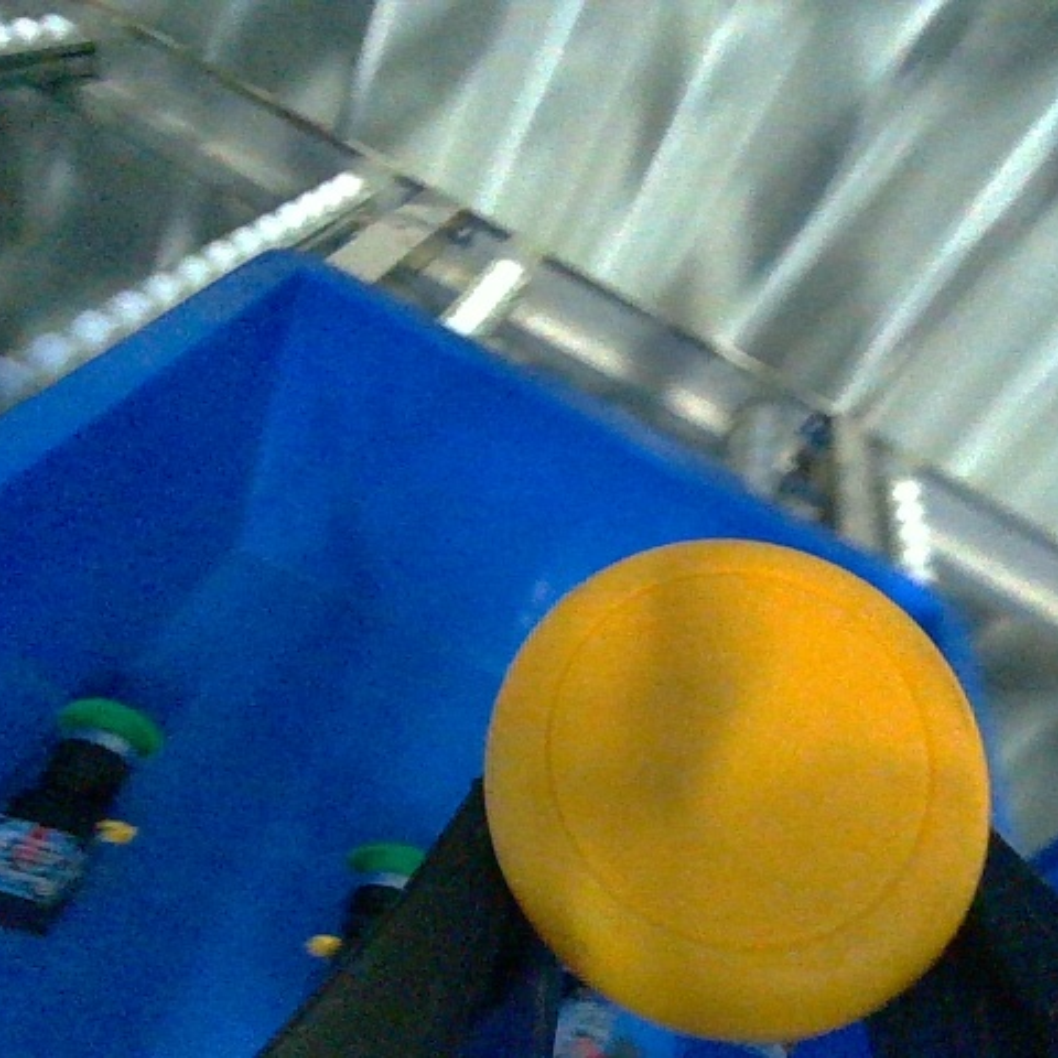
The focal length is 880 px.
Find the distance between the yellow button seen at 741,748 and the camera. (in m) Looks like 0.068 m.
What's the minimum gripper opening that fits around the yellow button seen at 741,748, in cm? Probably around 4.0 cm.
